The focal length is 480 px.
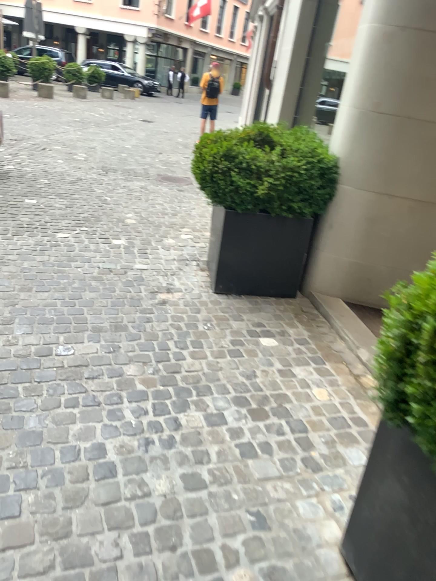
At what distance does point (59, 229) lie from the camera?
13.7 feet

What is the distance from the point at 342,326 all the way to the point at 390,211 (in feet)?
2.66

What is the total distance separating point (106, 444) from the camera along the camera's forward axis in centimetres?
185

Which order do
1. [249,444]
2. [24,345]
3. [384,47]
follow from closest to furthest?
1. [249,444]
2. [24,345]
3. [384,47]

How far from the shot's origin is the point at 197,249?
410 cm

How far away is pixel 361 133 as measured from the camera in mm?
3010

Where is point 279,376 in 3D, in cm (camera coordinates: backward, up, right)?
(-246, -47, 32)

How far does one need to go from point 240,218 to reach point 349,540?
6.92 feet

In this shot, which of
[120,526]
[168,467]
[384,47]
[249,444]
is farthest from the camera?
[384,47]

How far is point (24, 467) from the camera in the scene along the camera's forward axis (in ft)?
5.57

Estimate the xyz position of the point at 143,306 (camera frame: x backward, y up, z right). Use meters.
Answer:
(-2.99, -0.14, -0.46)

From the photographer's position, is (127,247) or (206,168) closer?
(206,168)

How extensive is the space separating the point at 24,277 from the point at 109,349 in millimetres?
1073

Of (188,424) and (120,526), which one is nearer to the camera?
(120,526)

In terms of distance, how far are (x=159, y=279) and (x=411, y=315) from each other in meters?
2.51

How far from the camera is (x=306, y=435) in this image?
2041 mm

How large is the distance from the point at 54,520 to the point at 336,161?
8.43 ft

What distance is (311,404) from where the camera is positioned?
226cm

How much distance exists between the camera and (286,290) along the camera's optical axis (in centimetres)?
340

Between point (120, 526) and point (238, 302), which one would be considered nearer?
point (120, 526)

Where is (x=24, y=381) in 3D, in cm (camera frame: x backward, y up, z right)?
(-216, -44, -87)

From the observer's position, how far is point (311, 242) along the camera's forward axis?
3361mm

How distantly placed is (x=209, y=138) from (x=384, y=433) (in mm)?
2396
